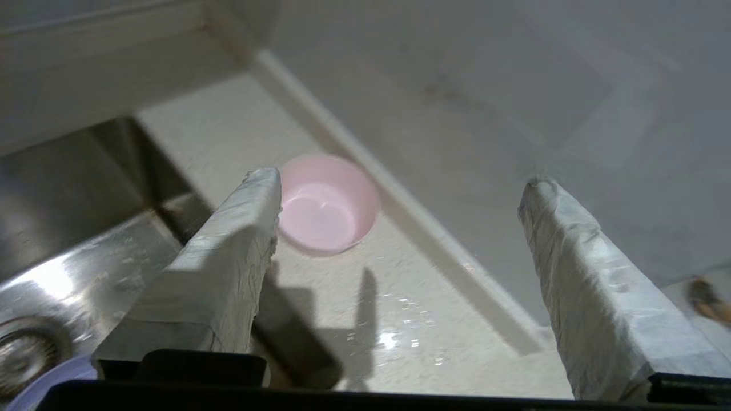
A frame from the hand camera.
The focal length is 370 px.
1. How much distance separates the camera from the spot at x=307, y=241? (in mm) Use a full sentence.
Measured from the camera, the spot at x=307, y=241 is 433 millimetres away.
2. How far is the spot at x=250, y=164 from me, looking through this camera? (in mm) Use a full sentence.
The estimated depth of the spot at x=250, y=164 from the camera is 466 millimetres.
3. How far apart, point to point, are the spot at x=307, y=241 and the spot at x=250, y=164? (in mm) Use a full sentence.
As the crow flies, the spot at x=307, y=241 to the spot at x=250, y=164 is 126 millimetres.
